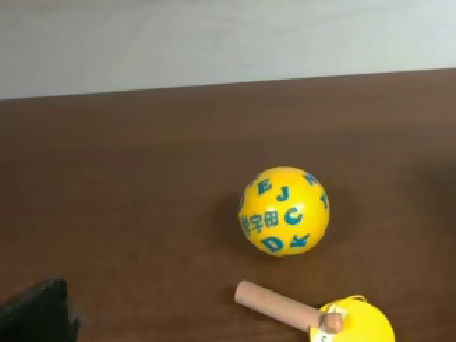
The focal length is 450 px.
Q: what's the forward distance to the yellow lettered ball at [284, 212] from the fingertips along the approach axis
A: around 17.8 centimetres
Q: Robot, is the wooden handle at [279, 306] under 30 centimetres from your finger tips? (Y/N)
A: Y
